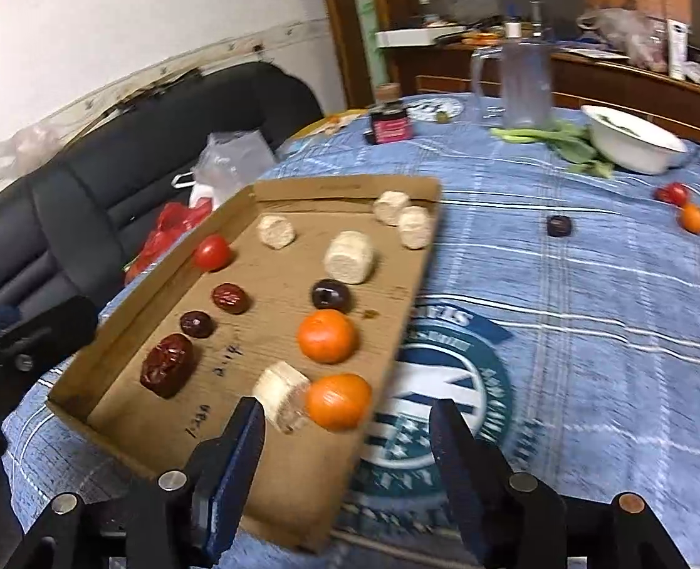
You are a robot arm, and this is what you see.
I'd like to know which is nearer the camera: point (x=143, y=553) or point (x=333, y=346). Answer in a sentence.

From the camera's viewpoint, the closer of point (x=143, y=553) and point (x=333, y=346) is point (x=143, y=553).

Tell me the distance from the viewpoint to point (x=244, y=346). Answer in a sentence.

The distance from the camera to point (x=244, y=346) is 9.9 inches.

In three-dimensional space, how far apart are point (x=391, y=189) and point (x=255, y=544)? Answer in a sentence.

Going straight from point (x=391, y=189) to point (x=255, y=544) covers 11.8 inches.

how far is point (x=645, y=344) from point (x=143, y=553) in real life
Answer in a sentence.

Measured point to point, point (x=143, y=553) and point (x=645, y=344) are 10.8 inches apart.

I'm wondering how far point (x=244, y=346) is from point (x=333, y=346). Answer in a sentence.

A string stretched from point (x=333, y=346) to point (x=244, y=346) would measure 2.8 inches.

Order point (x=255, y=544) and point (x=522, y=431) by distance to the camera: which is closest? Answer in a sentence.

When point (x=255, y=544) and point (x=522, y=431) are compared by distance to the camera, the closer is point (x=255, y=544).

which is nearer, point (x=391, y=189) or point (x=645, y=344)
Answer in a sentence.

Of point (x=391, y=189) and point (x=645, y=344), the shallower in depth is point (x=645, y=344).

